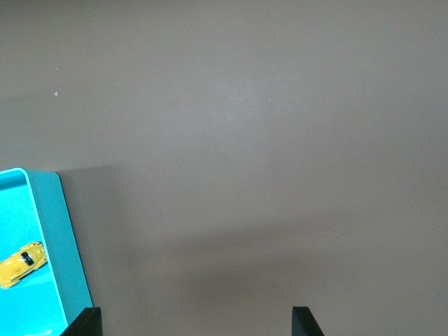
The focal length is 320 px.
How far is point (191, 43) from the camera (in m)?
0.534
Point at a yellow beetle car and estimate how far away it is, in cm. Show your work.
Location: (7, 272)
Edge pixels: (13, 253), (27, 274)
Apparent size = √((27 - 13)² + (274 - 253)²) = 25 px
True size ≈ 4.1 cm
Distance = focal length · true size / apparent size = 320 · 4.1 / 25 = 52.5 cm
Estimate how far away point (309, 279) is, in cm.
56.0
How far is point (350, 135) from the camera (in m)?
0.535
